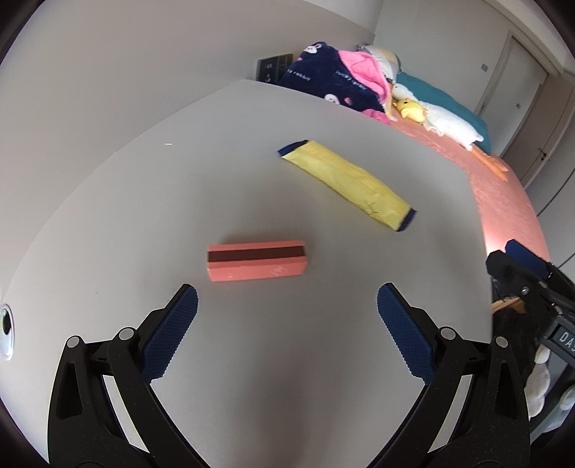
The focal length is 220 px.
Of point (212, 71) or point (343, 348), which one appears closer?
point (343, 348)

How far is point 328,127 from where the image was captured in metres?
0.290

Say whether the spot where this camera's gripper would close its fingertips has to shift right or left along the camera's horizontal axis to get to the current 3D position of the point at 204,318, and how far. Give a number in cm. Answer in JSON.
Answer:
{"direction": "left", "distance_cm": 5.5}

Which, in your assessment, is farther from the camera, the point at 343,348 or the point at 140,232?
the point at 140,232

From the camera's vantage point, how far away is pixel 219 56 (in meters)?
0.282

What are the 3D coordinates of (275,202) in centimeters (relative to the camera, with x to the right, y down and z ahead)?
(-1.1, -2.4, 19.5)

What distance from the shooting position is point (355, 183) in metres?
0.195

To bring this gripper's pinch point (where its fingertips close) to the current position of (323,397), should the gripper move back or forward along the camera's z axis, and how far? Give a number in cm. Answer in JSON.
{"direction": "back", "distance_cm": 2.0}

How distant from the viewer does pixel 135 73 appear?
169 millimetres

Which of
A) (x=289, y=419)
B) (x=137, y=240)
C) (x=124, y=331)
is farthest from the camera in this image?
(x=137, y=240)

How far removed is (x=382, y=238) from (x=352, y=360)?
0.366ft

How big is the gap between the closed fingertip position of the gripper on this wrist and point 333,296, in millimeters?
42

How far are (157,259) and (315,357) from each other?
0.133 m

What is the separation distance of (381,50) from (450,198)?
6.027 feet

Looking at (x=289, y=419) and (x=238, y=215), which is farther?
(x=238, y=215)

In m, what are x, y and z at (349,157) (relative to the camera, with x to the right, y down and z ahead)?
(0.074, -0.088, 0.254)

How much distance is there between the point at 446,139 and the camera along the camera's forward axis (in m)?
1.133

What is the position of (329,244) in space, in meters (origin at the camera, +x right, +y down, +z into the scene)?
(0.033, 0.013, 0.178)

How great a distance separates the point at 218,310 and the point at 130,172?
0.182 metres

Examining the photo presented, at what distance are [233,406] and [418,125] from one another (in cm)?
152.2

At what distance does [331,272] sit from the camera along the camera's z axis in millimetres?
164

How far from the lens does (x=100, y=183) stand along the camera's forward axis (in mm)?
177

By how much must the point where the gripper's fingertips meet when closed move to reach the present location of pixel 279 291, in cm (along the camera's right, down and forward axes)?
(-0.6, 0.8, 1.9)

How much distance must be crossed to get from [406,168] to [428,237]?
0.115 m

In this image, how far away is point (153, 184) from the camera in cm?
18.8

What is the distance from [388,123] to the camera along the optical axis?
0.444 metres

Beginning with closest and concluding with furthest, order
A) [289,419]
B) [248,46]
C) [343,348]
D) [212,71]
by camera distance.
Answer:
[289,419], [343,348], [212,71], [248,46]
